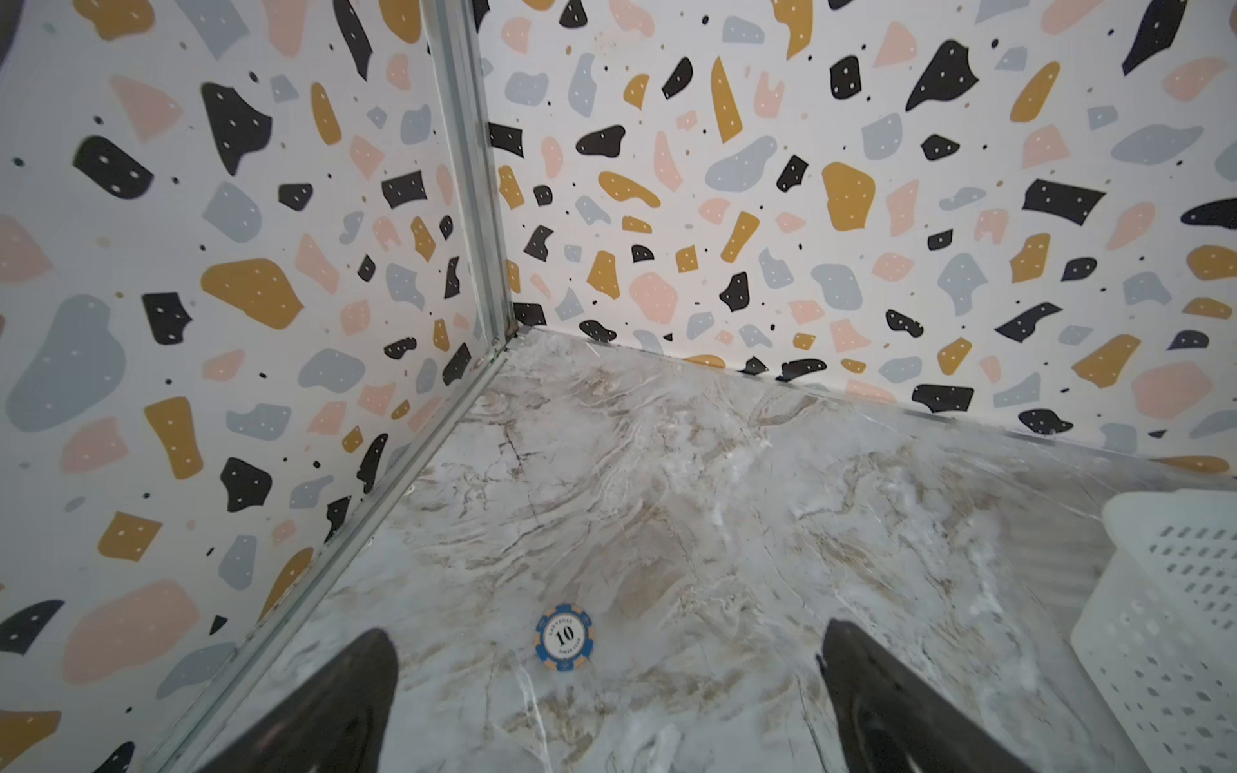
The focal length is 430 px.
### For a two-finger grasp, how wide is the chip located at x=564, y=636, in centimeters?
Close to 3.8 cm.

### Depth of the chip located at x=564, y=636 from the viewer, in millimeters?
291 mm or so.

